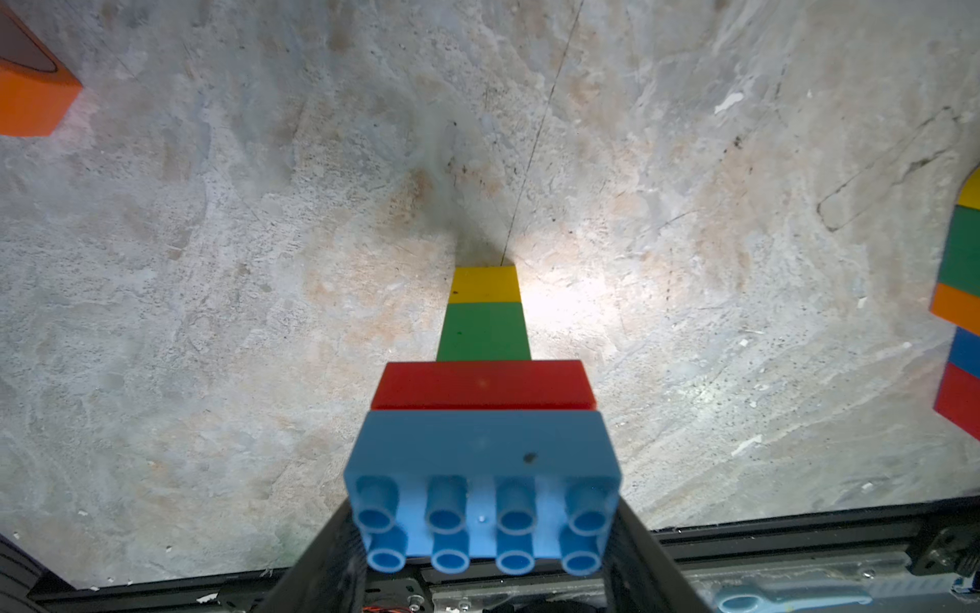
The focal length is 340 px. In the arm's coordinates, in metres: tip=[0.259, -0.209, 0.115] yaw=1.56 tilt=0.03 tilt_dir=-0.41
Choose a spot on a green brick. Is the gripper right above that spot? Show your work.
Green brick: at (485, 330)
Spot straight below the gripper: (484, 508)
Gap right in the picture ≈ 0.000 m
Gap up in the picture ≈ 0.022 m
Picture right, in the arm's axes = (cos(yaw), sin(yaw)) = (cos(1.56), sin(1.56)) = (0.011, 1.000)
Picture up, in the arm's axes = (-sin(yaw), cos(yaw)) = (-1.000, 0.011)
Move = gap right × picture right + gap up × picture up = 0.000 × (0.011, 1.000) + 0.022 × (-1.000, 0.011) = (-0.022, 0.000) m
New position = tip + move = (0.259, -0.209) + (-0.022, 0.000) = (0.237, -0.209) m
Distance to move = √((-0.022)² + 0.000²) = 0.022 m
Lined up (within 0.02 m)? 0.022 ≥ 0.02, so no
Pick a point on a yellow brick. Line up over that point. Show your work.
Yellow brick: at (478, 284)
Spot straight below the gripper: (484, 508)
Gap right in the picture ≈ -0.004 m
Gap up in the picture ≈ 0.024 m
Picture right, in the arm's axes = (cos(yaw), sin(yaw)) = (cos(1.56), sin(1.56)) = (0.011, 1.000)
Picture up, in the arm's axes = (-sin(yaw), cos(yaw)) = (-1.000, 0.011)
Move = gap right × picture right + gap up × picture up = -0.004 × (0.011, 1.000) + 0.024 × (-1.000, 0.011) = (-0.024, -0.004) m
New position = tip + move = (0.259, -0.209) + (-0.024, -0.004) = (0.235, -0.213) m
Distance to move = √((-0.024)² + (-0.004)²) = 0.024 m
Lined up to begin with (within 0.02 m)? 0.024 ≥ 0.02, so no
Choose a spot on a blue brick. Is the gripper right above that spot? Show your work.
Blue brick: at (474, 484)
Spot straight below the gripper: (484, 508)
Gap right in the picture ≈ -0.002 m
Gap up in the picture ≈ 0.021 m
Picture right, in the arm's axes = (cos(yaw), sin(yaw)) = (cos(1.56), sin(1.56)) = (0.011, 1.000)
Picture up, in the arm's axes = (-sin(yaw), cos(yaw)) = (-1.000, 0.011)
Move = gap right × picture right + gap up × picture up = -0.002 × (0.011, 1.000) + 0.021 × (-1.000, 0.011) = (-0.021, -0.002) m
New position = tip + move = (0.259, -0.209) + (-0.021, -0.002) = (0.238, -0.211) m
Distance to move = √((-0.021)² + (-0.002)²) = 0.021 m
Lined up (within 0.02 m)? 0.021 ≥ 0.02, so no
